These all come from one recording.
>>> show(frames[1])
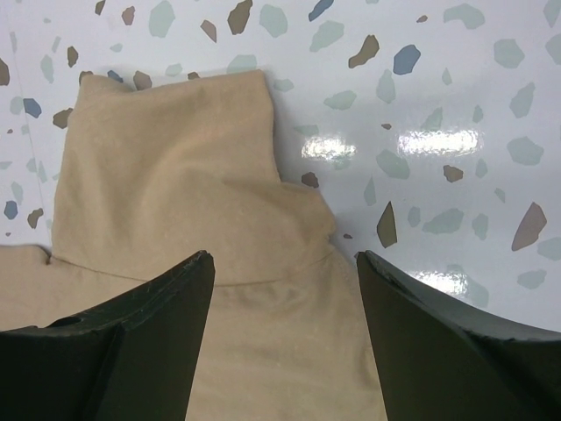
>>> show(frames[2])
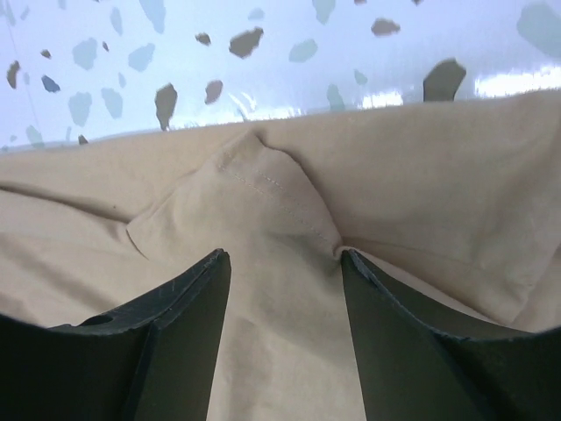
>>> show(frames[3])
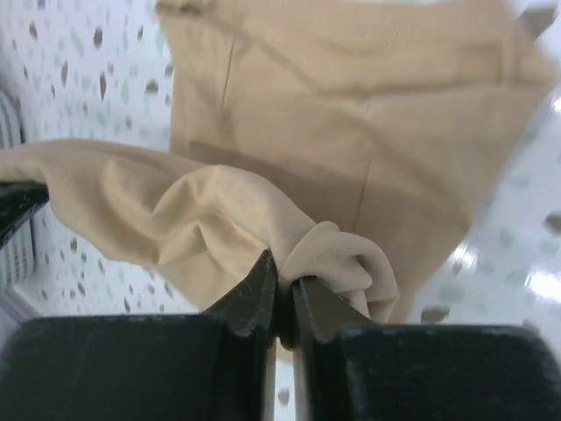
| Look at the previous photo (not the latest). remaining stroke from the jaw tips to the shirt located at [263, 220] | 23 mm |
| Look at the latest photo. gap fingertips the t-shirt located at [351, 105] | 118 mm |
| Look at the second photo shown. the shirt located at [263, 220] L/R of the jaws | left |
